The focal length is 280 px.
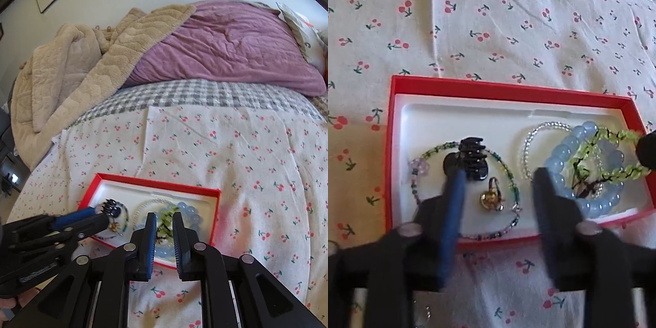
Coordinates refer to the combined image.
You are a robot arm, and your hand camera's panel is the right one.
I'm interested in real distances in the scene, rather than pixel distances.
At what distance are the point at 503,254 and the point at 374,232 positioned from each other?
0.08 meters

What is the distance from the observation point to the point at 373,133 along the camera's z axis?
0.18m

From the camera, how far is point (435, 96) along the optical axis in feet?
0.53

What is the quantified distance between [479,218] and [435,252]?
7.1cm

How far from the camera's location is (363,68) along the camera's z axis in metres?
0.19

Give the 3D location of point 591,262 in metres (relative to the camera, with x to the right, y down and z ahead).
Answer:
(0.027, 0.029, 0.073)

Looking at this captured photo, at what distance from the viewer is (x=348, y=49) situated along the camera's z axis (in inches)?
7.46

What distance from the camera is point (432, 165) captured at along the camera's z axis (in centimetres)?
15.1

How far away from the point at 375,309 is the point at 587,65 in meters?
0.27

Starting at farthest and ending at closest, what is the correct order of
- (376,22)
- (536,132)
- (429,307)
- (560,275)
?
(376,22), (536,132), (429,307), (560,275)

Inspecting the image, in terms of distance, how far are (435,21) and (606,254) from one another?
9.10 inches

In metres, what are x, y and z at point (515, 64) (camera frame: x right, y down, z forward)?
(0.021, -0.088, 0.236)

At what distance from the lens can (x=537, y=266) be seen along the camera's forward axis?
6.92 inches

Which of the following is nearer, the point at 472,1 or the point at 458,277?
the point at 458,277

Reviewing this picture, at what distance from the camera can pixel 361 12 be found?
204mm

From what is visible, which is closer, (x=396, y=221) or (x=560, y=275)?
(x=560, y=275)

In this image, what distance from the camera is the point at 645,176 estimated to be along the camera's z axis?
0.605 ft

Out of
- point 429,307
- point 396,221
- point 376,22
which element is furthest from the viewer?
point 376,22

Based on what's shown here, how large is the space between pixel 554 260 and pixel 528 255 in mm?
104

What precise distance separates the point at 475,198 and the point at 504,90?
0.218 feet

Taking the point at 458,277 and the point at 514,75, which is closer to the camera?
the point at 458,277

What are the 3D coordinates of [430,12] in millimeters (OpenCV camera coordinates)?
(-57, -134, 221)

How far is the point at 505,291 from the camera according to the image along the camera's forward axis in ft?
0.54
